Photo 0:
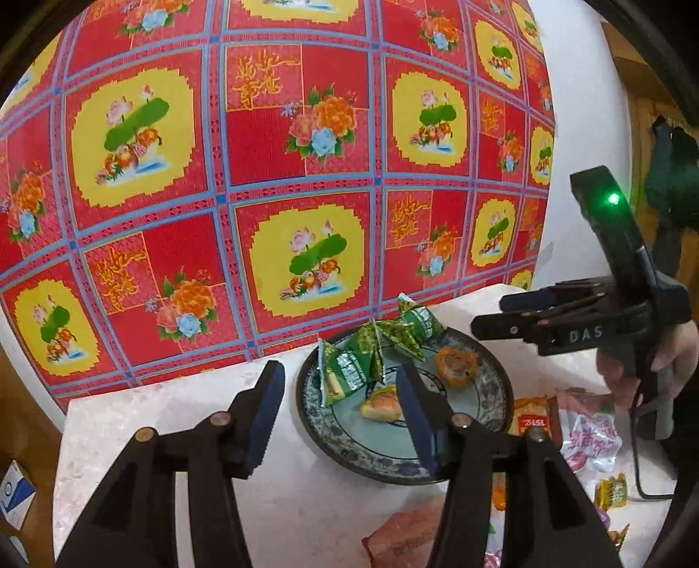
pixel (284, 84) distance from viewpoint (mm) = 165
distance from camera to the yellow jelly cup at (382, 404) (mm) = 175
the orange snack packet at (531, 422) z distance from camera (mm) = 141
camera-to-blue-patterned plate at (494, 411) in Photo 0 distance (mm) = 168
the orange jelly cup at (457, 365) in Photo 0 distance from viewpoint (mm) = 212
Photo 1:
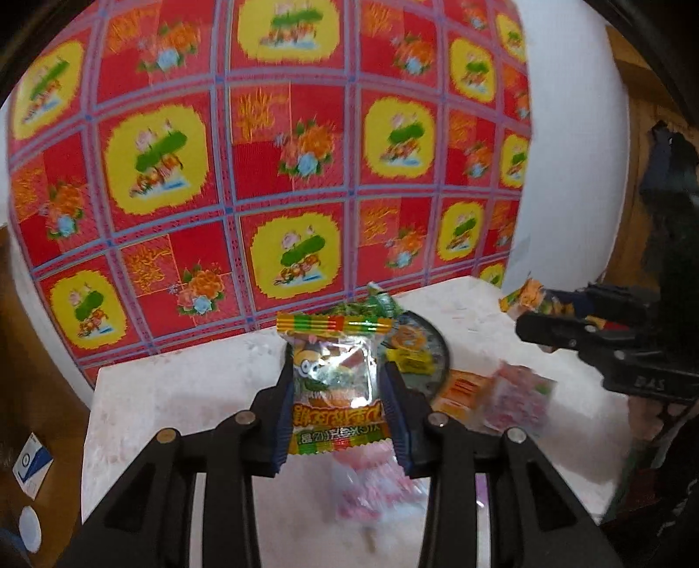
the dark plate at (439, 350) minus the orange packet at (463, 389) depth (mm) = 56
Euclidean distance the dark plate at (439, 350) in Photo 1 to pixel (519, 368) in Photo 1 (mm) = 92
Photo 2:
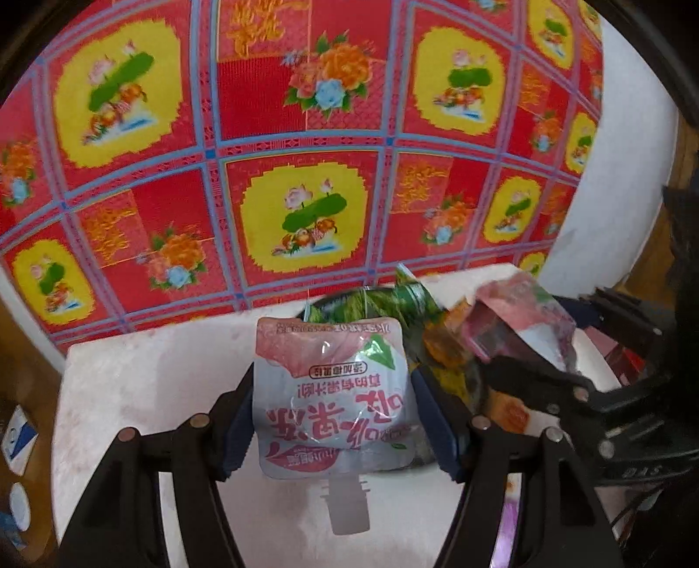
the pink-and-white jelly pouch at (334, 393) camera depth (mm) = 97
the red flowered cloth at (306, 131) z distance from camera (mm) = 176
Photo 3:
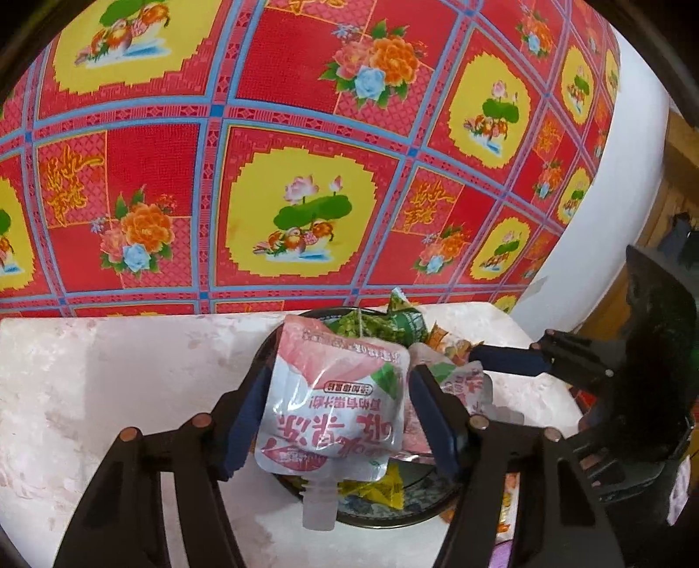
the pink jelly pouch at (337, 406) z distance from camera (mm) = 106
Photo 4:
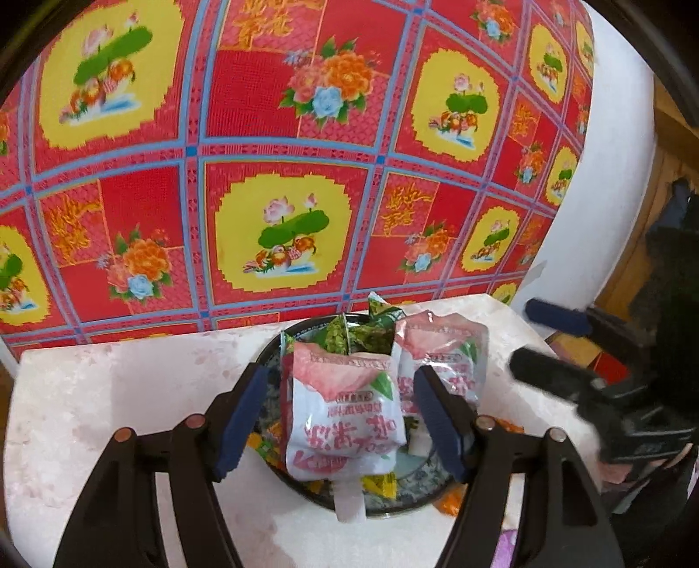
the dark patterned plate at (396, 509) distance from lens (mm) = 118
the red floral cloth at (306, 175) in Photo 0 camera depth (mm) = 212
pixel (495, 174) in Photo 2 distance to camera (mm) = 255
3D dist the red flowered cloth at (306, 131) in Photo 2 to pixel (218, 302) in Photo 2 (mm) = 186
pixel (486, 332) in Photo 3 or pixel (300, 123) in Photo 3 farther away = pixel (486, 332) in Photo 3
